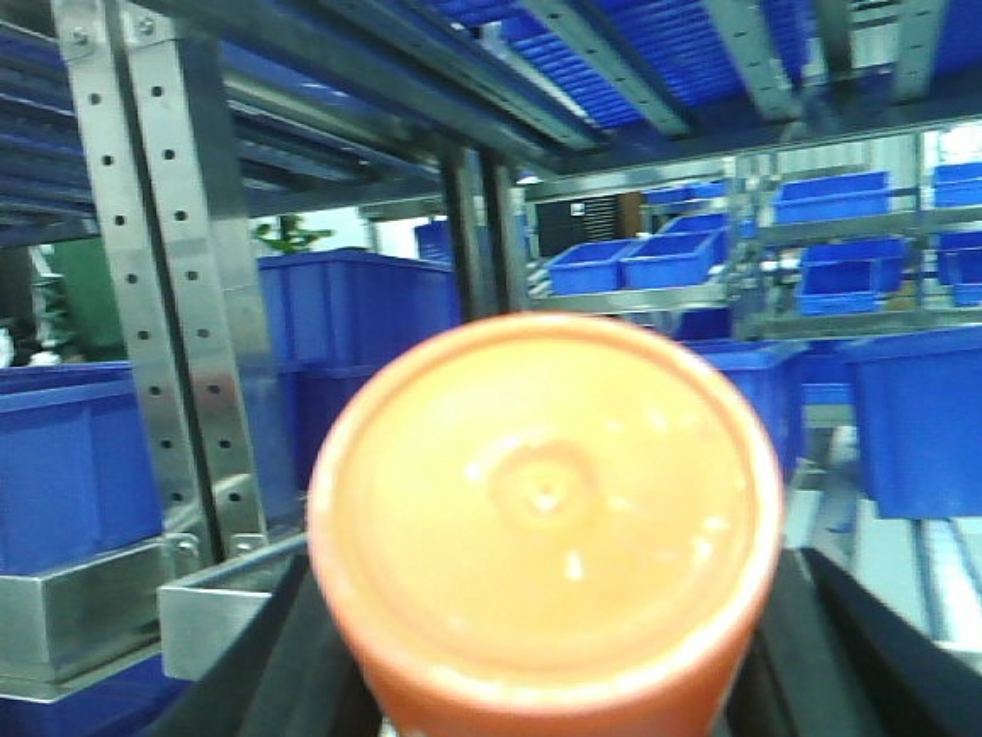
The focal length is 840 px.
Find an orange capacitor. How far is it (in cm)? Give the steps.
Location: (546, 496)
Edges: (313, 564), (773, 564)
Span in the image = 773 - 313 = 460 px
Physical span ~ 4.3 cm
Distance from the camera = focal length * physical span / span in the image = 840 * 4.3 / 460 = 7.9 cm
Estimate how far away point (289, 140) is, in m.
1.196
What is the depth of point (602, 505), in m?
0.083
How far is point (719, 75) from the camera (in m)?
1.095
